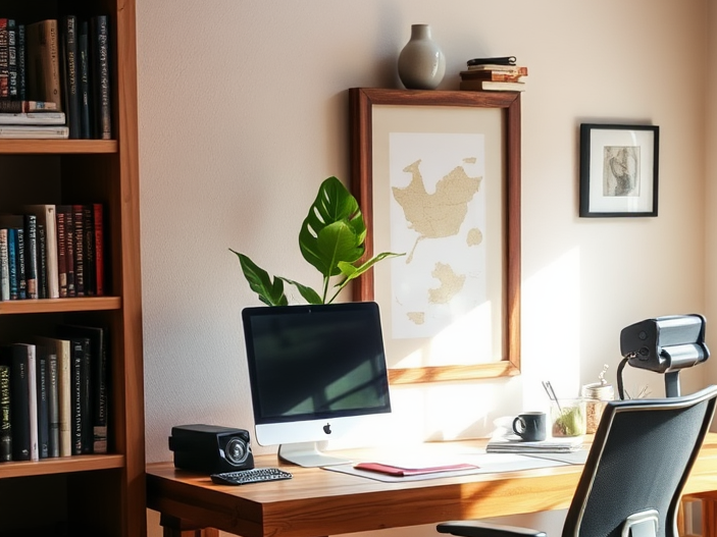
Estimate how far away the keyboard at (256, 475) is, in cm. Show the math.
Endpoints: (212, 480), (288, 472)
Real size ≈ 18.8 cm
Apparent size = sqrt((288 - 212)^2 + (480 - 472)^2) = 76 px
Focal length ≈ 1640 px
Depth = focal length * real size / apparent size = 1640 * 18.8 / 76 = 405.7 cm
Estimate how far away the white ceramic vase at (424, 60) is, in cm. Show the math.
Endpoints: (421, 24), (421, 89)
Real size ≈ 18.8 cm
Apparent size = 89 - 24 = 65 px
Depth = focal length * real size / apparent size = 1640 * 18.8 / 65 = 474.3 cm
